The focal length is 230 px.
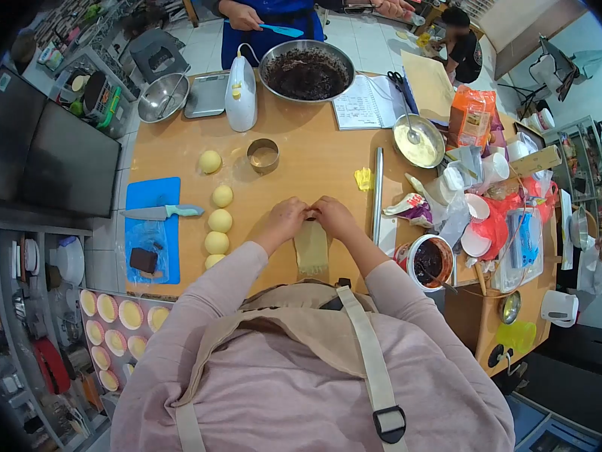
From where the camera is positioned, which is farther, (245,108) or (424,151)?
(424,151)

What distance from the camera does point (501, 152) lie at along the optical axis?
0.534m

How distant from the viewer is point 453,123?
0.545 m

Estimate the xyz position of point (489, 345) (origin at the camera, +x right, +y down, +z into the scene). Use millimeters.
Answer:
(715, 451, 572)

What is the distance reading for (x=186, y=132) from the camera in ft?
1.945

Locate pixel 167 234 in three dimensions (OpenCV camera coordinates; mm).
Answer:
(-364, 20, 557)

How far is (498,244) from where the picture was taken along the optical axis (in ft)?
1.723

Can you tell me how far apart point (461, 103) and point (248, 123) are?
2.018ft

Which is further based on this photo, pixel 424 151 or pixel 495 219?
pixel 424 151

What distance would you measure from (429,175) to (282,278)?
525mm

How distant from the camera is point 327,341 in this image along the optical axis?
0.717ft

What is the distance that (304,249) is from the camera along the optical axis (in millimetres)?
585

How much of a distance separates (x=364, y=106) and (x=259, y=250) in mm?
534

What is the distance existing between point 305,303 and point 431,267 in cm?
35.2

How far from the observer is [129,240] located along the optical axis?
55.3 centimetres

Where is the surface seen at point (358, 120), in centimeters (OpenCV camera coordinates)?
(16.4, -31.2, 61.7)

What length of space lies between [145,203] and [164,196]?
0.074 meters

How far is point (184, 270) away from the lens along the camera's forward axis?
56.0cm

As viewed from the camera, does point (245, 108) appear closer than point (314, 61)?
Yes

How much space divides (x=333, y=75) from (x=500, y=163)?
59.6 centimetres

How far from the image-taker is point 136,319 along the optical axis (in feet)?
1.738
